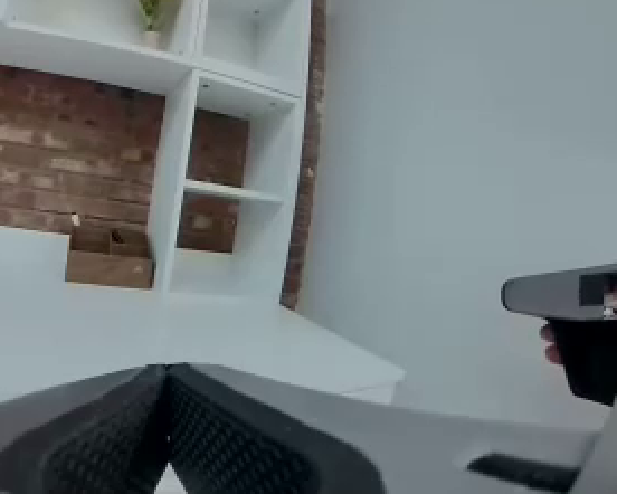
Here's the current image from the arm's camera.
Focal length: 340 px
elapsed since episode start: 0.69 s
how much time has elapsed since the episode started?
0.69 s has elapsed since the episode started.
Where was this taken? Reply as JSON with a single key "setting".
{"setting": "indoor room"}
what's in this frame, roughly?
A tilted wrist-camera view shows gripper jaws in front of a white desk and shelving unit, with a brick wall behind, a small box, a potted plant, and a hand at the right holding a grey and black device.
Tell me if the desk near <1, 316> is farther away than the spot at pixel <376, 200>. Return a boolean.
False
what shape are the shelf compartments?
Rectangular, open-fronted
